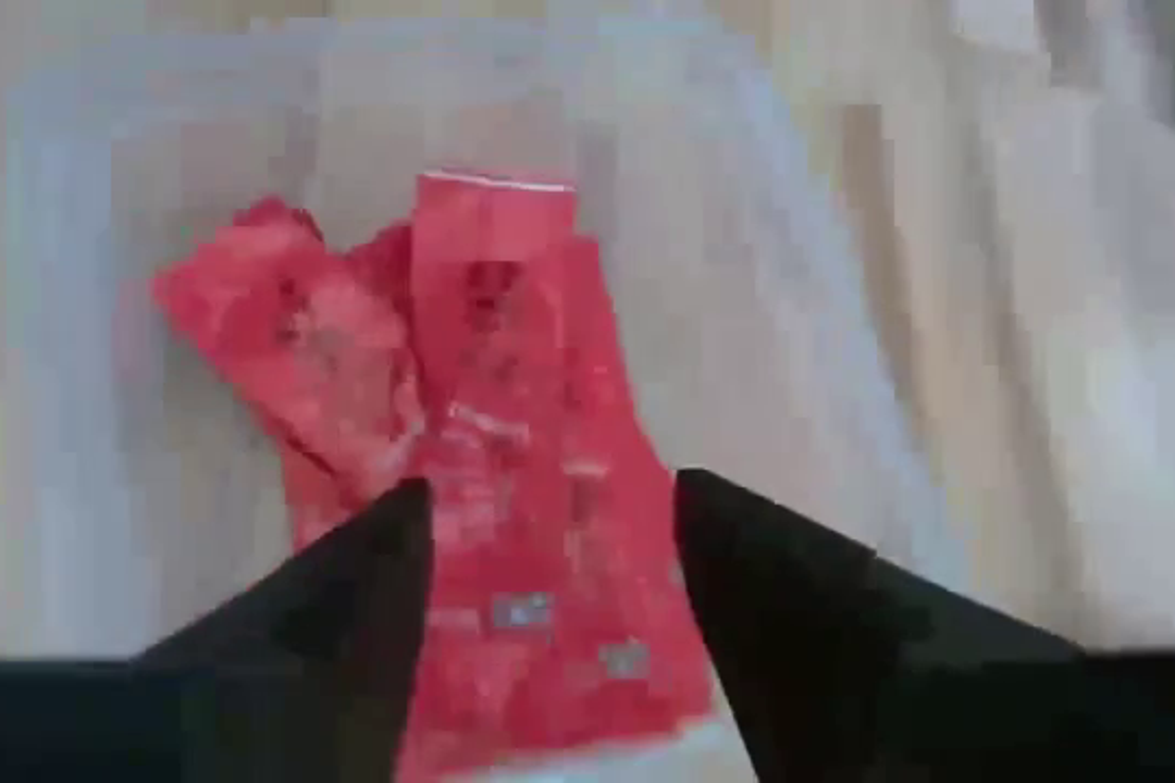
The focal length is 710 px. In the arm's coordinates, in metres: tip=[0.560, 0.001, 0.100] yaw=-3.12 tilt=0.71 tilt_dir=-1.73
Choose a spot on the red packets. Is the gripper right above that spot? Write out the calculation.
Red packets: pixel (453, 479)
Where the gripper would land: (492, 563)
Offset right in the picture ≈ -0.011 m
Offset up in the picture ≈ 0.021 m
Picture right, in the arm's axes = (cos(yaw), sin(yaw)) = (cos(-3.12), sin(-3.12)) = (-1.000, -0.022)
Picture up, in the arm's axes = (-sin(yaw), cos(yaw)) = (0.022, -1.000)
Move = offset right · picture right + offset up · picture up = -0.011 · (-1.000, -0.022) + 0.021 · (0.022, -1.000) = (0.011, -0.021) m
Goal = tip + move = (0.560, 0.001) + (0.011, -0.021) = (0.571, -0.020) m
Length of the move = √(0.011² + (-0.021)²) = 0.024 m
Lined up (within 0.02 m)? 0.024 ≥ 0.02, so no
